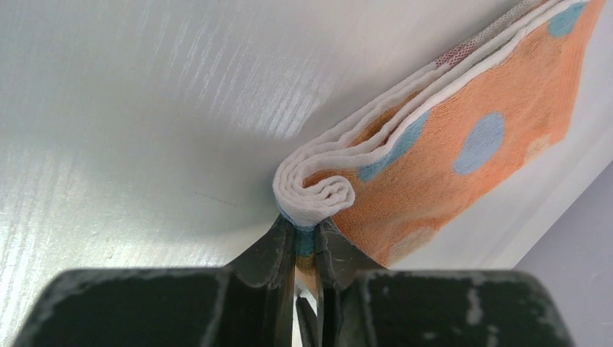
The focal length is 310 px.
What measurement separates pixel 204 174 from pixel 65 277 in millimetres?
81

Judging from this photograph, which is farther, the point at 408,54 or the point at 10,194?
the point at 408,54

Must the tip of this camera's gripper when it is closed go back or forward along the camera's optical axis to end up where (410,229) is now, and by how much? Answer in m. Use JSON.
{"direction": "forward", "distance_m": 0.057}

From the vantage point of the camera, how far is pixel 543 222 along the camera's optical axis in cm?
55.7

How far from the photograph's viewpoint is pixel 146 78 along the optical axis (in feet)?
0.282

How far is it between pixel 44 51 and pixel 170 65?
28mm

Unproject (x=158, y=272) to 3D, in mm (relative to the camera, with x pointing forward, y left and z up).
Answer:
(34, 16, -11)

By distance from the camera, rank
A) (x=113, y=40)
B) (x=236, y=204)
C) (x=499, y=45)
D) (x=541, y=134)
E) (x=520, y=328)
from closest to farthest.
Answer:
1. (x=520, y=328)
2. (x=113, y=40)
3. (x=236, y=204)
4. (x=499, y=45)
5. (x=541, y=134)

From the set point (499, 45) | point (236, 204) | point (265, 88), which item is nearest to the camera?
point (265, 88)

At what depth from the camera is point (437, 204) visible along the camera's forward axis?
207mm

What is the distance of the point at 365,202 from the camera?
159 millimetres

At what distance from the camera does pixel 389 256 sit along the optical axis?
21.0 centimetres

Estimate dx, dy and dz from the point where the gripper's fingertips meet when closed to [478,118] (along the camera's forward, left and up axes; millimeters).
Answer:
(25, -98, 50)

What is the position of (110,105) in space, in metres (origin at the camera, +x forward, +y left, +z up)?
(0.085, 0.054, 0.019)

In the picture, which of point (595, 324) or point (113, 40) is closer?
point (113, 40)

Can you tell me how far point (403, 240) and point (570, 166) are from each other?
0.377m

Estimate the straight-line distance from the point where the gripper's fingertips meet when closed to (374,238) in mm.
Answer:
60

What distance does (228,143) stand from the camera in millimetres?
112

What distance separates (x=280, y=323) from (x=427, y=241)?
19.4 centimetres

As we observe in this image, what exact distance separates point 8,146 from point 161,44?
0.151ft

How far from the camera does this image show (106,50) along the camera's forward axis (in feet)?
0.254

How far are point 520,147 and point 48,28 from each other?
0.266 meters

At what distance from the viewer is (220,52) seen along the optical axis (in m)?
0.093

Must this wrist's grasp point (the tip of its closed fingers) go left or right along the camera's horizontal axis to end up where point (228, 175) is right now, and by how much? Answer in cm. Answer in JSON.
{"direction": "left", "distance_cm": 2.9}

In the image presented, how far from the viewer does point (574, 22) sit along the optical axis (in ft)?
0.577

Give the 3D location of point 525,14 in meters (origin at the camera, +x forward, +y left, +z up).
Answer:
(0.160, -0.113, 0.083)

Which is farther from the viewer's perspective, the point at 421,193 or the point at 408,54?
the point at 421,193
